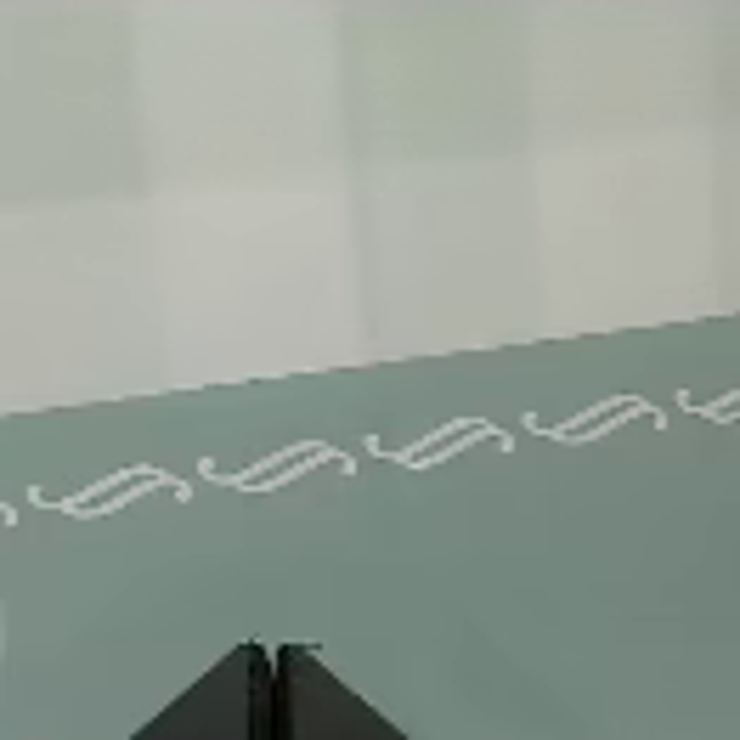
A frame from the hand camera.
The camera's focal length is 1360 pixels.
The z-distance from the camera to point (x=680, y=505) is twelve inches.
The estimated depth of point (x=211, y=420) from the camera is eleven inches.
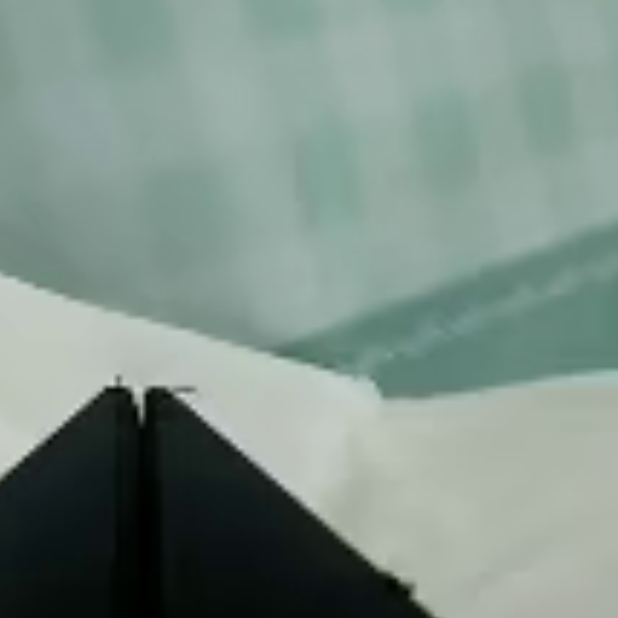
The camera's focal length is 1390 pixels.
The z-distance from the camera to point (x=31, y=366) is nineteen inches.
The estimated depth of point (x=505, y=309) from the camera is twenty-six inches.
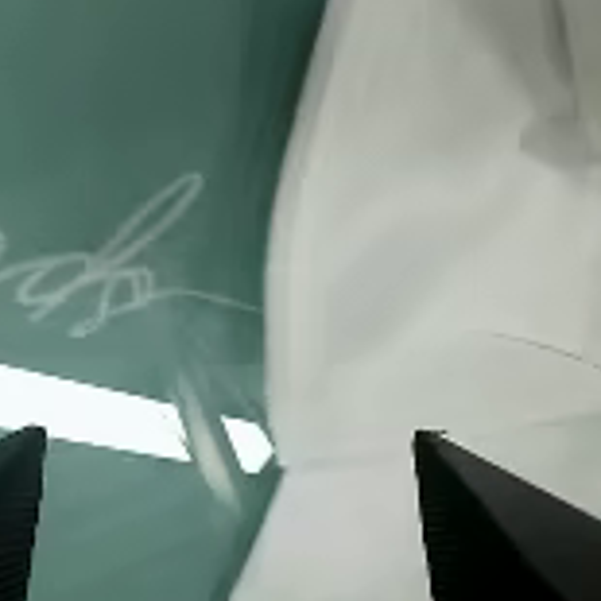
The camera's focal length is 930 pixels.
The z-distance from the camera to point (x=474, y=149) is nine inches.
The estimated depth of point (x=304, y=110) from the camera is eight inches.
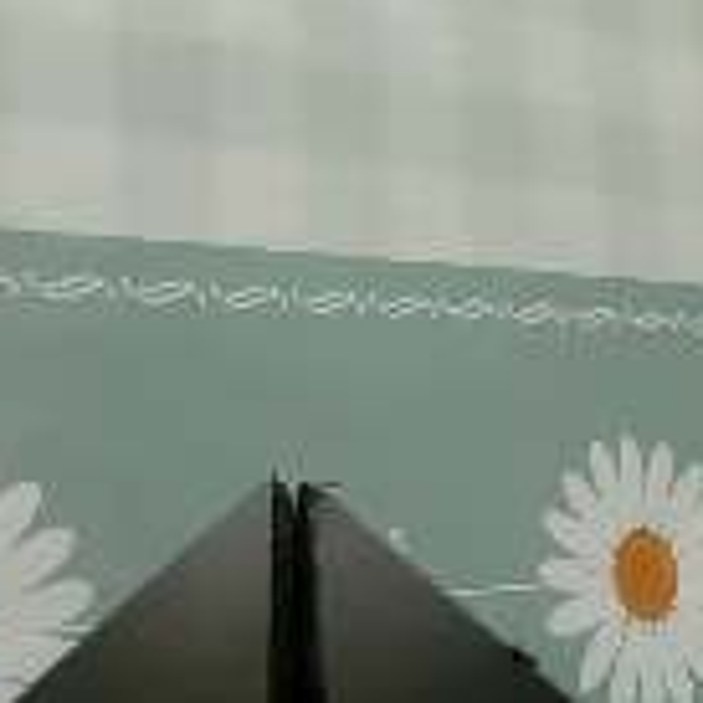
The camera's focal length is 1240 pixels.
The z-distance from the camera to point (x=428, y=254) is twenty inches.
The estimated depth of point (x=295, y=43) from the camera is nineteen inches.
